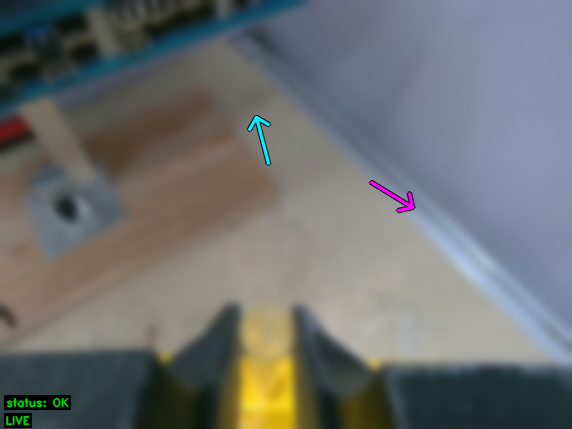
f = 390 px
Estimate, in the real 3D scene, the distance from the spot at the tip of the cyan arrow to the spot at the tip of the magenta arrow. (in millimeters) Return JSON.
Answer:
{"answer_mm": 243}
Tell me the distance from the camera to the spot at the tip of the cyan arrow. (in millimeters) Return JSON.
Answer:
{"answer_mm": 543}
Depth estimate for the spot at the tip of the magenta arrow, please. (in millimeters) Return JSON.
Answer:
{"answer_mm": 488}
